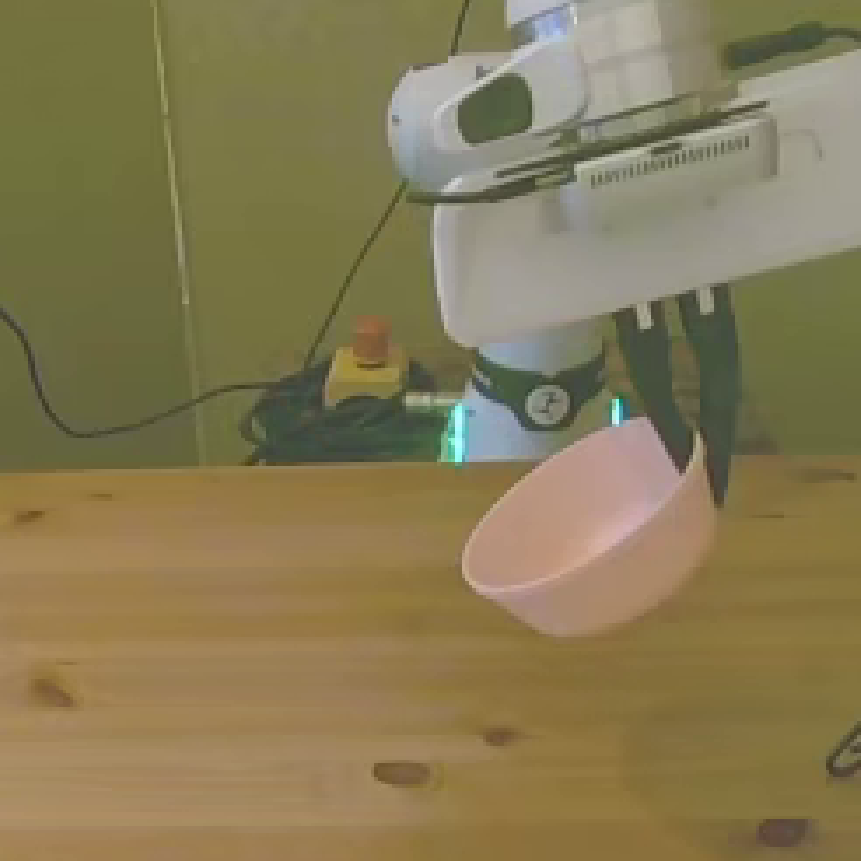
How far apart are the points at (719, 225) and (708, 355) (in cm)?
5.6
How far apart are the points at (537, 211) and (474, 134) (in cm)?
4.6
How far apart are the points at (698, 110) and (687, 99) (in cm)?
2.5
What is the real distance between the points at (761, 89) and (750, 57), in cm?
1.7
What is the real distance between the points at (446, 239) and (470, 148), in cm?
3.9
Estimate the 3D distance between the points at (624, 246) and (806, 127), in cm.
8.7
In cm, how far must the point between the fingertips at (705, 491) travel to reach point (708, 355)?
6.5
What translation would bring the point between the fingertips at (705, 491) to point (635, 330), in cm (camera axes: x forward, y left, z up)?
-2.9, 3.9, 6.9
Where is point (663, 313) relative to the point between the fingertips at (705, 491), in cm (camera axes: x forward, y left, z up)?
-3.2, 2.7, 7.6
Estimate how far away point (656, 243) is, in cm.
59.3
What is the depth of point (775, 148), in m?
0.581
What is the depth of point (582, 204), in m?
0.593
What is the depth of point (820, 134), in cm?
57.6
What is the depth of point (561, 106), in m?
0.561
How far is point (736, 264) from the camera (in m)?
0.593
